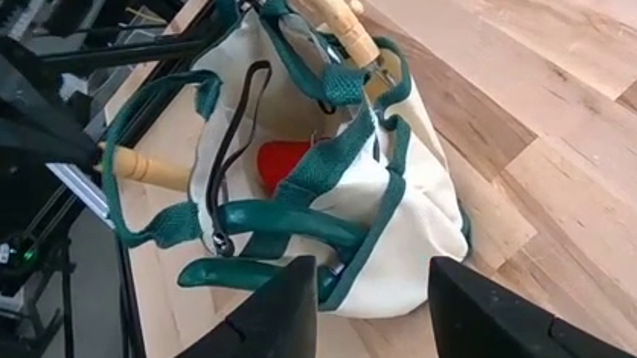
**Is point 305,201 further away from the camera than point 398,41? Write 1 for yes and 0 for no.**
0

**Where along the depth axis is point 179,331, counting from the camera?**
48.6 cm

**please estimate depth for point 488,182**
32.9 cm

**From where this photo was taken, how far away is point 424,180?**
27.2 cm

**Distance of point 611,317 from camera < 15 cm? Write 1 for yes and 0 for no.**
0

